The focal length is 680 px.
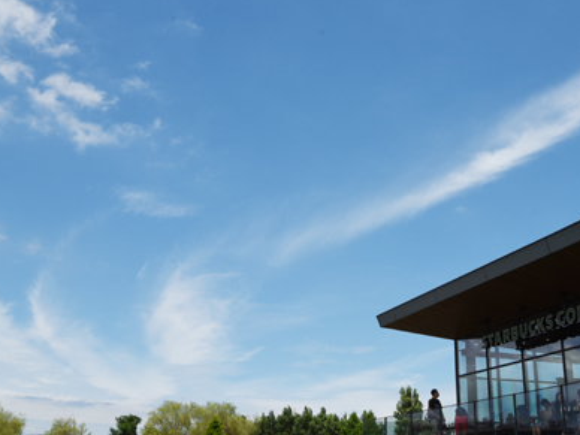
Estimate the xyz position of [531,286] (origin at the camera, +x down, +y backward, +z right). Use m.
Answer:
(1.94, -18.59, 6.78)

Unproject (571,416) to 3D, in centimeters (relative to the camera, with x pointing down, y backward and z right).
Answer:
(464, -1549, 656)

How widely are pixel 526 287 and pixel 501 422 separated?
3701mm

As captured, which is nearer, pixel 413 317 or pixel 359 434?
pixel 413 317

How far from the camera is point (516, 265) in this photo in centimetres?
1712

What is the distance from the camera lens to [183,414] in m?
73.9

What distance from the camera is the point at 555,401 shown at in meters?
16.1

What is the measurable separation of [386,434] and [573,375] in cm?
714

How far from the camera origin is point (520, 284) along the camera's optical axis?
18.5 m

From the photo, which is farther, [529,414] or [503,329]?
[503,329]

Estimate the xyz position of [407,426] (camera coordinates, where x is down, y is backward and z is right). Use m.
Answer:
(6.88, -22.56, 3.90)

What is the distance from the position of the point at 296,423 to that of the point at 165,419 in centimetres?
1533

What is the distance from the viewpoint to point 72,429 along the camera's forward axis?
84499 mm

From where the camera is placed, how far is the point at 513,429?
1742cm

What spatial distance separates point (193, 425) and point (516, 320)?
188 ft

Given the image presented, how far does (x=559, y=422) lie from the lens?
623 inches

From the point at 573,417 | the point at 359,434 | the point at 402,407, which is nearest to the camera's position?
the point at 573,417

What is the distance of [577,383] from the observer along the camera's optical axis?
15.4 metres

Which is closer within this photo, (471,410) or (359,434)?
(471,410)

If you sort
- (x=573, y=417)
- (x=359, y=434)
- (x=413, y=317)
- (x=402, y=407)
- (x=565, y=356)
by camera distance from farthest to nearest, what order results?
1. (x=402, y=407)
2. (x=359, y=434)
3. (x=413, y=317)
4. (x=565, y=356)
5. (x=573, y=417)

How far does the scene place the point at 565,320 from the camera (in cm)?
1913

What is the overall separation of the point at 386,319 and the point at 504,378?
14.7 feet

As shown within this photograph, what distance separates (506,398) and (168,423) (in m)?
61.1
